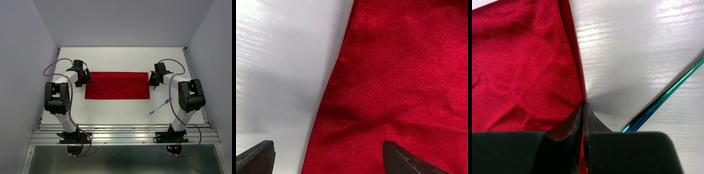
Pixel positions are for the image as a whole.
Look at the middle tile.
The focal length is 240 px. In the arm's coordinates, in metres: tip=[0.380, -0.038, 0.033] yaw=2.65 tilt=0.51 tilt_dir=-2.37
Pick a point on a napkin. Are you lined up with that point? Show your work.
Napkin: pixel (431, 80)
Spot straight below the gripper: (323, 129)
Gap right in the picture ~ 0.078 m
Gap up in the picture ~ 0.033 m
Picture right, in the arm's axes = (cos(yaw), sin(yaw)) = (cos(2.65), sin(2.65)) = (-0.882, 0.472)
Picture up, in the arm's axes = (-sin(yaw), cos(yaw)) = (-0.472, -0.882)
Move = gap right * picture right + gap up * picture up = 0.078 * (-0.882, 0.472) + 0.033 * (-0.472, -0.882) = (-0.084, 0.008) m
New position = tip + move = (0.380, -0.038) + (-0.084, 0.008) = (0.296, -0.030) m
Distance to move = sqrt((-0.084)**2 + 0.008**2) = 0.084 m
Lined up (within 0.02 m)? 0.084 >= 0.02, so no
